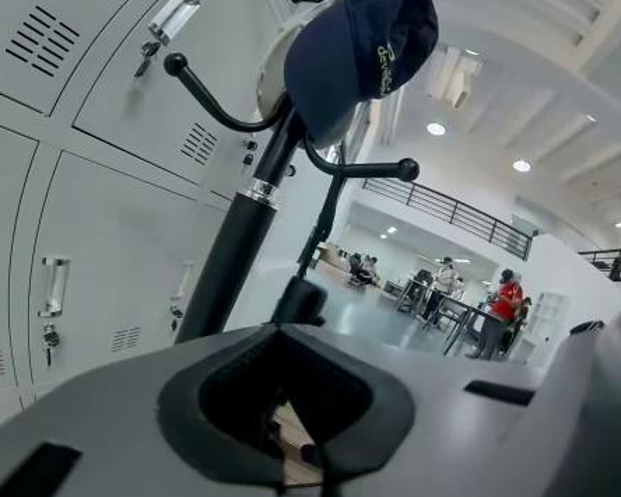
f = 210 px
**Question:** So how far away from us is the spot at pixel (230, 140) in this picture? Use millimetres.
**Answer:** Depth: 386 mm.

**Question:** Need to know how much deeper the spot at pixel (458, 122) is than the coat rack at (234, 266). Use millimetres. If something is missing from the image, reply null.
**Answer:** Just about 3977 mm.

**Question:** Where in the image can you see the navy cap? If something is missing from the image, reply null.
**Answer:** (367, 55)

**Question:** Does the camera see the spot at pixel (280, 231) from a shorter distance than the spot at pixel (165, 108)?
**Answer:** nope

